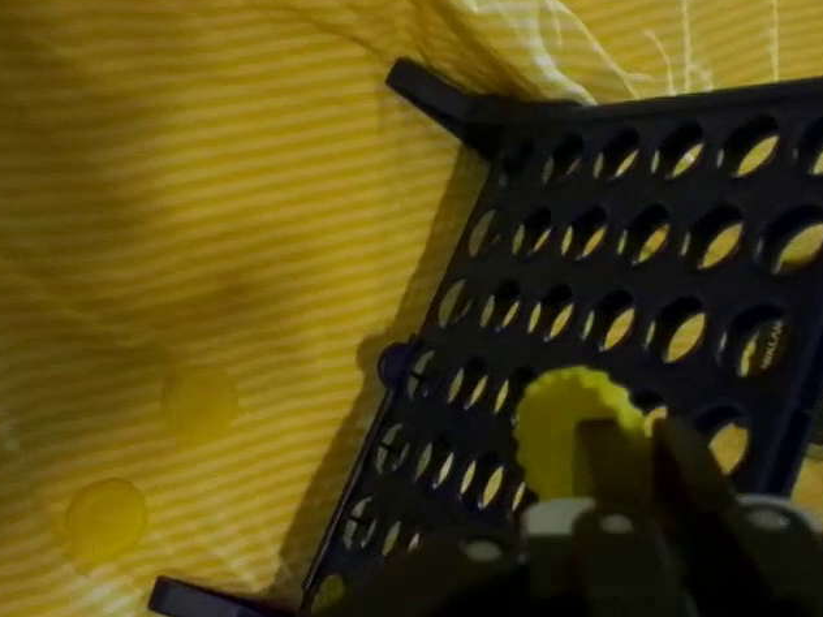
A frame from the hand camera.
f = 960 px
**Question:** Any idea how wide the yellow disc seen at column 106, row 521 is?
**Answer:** I'd say 3.2 cm.

